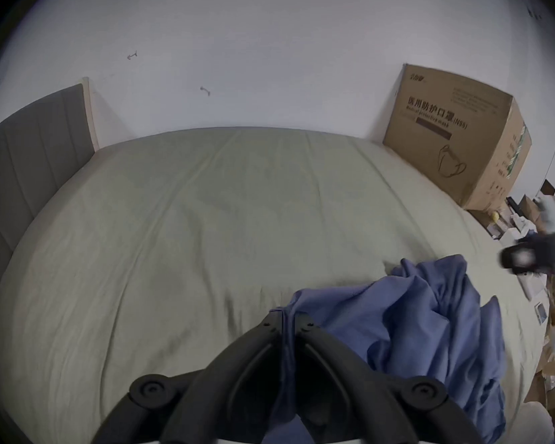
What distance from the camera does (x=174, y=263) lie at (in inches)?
8.84

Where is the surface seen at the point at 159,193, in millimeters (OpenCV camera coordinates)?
(-240, -61, 341)

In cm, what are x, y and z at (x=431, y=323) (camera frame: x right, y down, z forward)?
(18.0, 11.9, 15.1)

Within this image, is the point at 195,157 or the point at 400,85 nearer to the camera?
the point at 195,157

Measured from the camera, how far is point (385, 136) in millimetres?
899

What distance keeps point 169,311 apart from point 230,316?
71 millimetres

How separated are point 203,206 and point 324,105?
30.22 inches

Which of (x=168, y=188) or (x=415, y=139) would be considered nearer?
(x=168, y=188)

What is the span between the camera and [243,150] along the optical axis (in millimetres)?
527

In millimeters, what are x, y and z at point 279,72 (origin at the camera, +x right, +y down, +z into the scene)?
(-3, -628, 641)

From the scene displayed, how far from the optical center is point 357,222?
323mm

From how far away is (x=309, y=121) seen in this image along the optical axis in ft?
2.665

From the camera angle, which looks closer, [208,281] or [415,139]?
[208,281]

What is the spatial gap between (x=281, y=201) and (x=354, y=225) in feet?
0.459

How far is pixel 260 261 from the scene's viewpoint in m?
0.242

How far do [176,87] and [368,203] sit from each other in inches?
33.01

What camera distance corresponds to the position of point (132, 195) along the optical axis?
333 millimetres

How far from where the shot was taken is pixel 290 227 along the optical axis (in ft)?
0.969

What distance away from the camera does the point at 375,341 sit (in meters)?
0.155

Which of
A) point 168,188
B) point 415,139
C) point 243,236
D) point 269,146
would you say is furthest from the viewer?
point 415,139

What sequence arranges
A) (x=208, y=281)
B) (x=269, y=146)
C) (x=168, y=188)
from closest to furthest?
(x=208, y=281)
(x=168, y=188)
(x=269, y=146)

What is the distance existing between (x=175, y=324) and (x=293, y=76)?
2.950 ft

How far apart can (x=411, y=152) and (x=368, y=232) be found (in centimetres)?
73.3
